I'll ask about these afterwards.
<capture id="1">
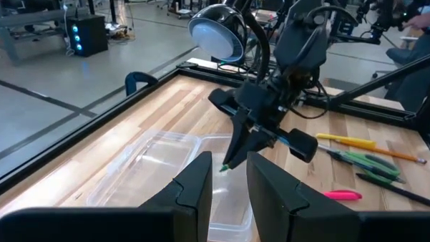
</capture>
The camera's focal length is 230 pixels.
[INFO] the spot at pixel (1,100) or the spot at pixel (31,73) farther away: The spot at pixel (31,73).
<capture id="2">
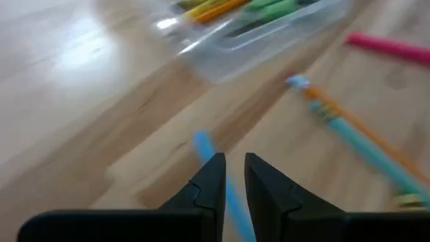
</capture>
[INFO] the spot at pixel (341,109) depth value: 0.2 metres.
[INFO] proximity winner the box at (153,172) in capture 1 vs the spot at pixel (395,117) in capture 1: The box at (153,172) in capture 1.
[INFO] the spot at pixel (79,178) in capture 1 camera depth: 0.4 metres.
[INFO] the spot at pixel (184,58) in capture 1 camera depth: 3.6 metres.
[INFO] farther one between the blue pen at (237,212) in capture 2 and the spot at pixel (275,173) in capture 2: The blue pen at (237,212) in capture 2.
